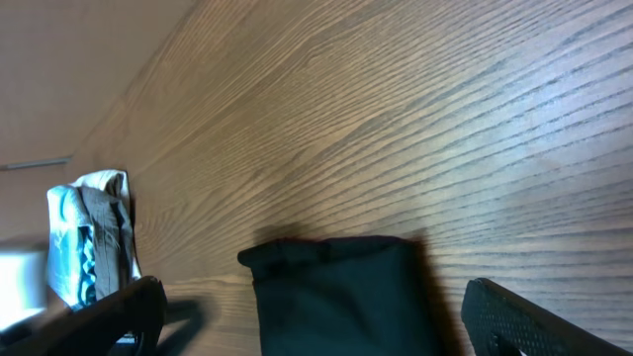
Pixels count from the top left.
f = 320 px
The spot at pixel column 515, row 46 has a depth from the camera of 8.4 inches.
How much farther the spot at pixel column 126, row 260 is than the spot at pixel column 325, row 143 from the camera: 12.1 inches.
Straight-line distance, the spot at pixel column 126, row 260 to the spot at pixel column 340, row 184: 20.8 inches.
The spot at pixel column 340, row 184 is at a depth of 12.4 inches.
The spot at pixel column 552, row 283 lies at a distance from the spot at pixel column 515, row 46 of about 6.3 inches.
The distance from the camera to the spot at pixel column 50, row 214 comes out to 25.7 inches.
